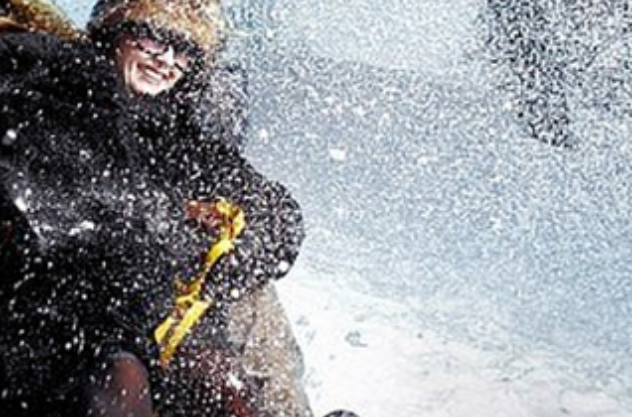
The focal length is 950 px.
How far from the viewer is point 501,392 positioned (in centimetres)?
259

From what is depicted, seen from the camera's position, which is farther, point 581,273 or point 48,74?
point 581,273

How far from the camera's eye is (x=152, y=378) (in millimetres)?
1821

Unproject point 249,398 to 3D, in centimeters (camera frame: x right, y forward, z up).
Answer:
(-13, 189, -38)

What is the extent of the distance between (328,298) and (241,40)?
3.03ft

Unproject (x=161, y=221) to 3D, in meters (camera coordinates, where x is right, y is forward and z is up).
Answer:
(-0.31, 1.89, -0.03)

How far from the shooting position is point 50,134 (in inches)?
73.3

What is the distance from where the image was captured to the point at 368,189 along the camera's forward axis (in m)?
4.46

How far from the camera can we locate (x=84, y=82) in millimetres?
1937

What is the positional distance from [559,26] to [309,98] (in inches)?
55.8

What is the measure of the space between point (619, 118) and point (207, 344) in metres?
3.46

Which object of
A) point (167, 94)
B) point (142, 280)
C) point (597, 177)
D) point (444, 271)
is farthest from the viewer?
point (597, 177)

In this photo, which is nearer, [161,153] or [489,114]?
[161,153]

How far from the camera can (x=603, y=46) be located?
5.11 meters

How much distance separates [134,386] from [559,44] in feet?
13.6

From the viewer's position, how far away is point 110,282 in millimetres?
1756

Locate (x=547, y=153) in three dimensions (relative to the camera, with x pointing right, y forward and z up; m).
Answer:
(1.09, 4.75, 0.26)

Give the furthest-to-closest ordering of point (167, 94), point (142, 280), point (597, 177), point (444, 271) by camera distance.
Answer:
point (597, 177) → point (444, 271) → point (167, 94) → point (142, 280)

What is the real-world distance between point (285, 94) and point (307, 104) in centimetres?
20

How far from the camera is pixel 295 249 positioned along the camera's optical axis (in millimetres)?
2120

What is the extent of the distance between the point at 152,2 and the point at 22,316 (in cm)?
82

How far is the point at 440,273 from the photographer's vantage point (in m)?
3.49

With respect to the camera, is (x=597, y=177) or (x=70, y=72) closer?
(x=70, y=72)
